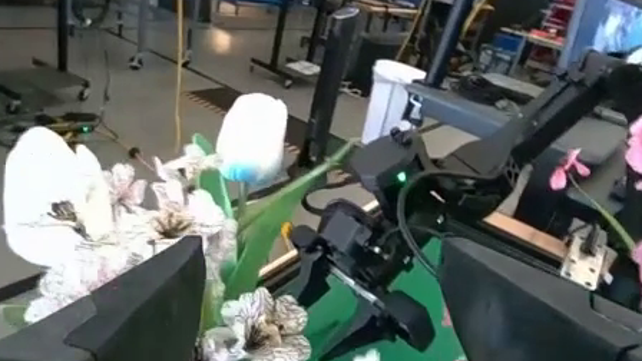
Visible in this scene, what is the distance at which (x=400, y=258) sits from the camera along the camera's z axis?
48.5 centimetres

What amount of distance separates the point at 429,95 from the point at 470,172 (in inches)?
27.05

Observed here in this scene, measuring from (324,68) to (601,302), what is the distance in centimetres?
259.7

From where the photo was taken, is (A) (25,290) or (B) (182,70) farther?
(B) (182,70)

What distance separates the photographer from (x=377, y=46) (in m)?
4.447

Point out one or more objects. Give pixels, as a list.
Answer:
- white blossoms (59, 201)

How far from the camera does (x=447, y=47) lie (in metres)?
1.168

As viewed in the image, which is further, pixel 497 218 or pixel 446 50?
pixel 446 50

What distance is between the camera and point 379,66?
3.379 metres

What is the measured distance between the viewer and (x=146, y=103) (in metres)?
3.190

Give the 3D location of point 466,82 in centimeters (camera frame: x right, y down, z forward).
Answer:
(37.1, -25.3, 122.1)

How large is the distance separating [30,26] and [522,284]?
4.932 metres

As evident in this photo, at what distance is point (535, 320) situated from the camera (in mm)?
76

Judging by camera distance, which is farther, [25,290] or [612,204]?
[25,290]

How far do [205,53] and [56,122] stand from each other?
220.7 cm

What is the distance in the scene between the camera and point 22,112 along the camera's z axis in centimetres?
262.7

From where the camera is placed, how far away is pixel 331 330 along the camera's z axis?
1.816 feet

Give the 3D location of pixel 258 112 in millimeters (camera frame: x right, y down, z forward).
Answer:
(-30, -32, 219)
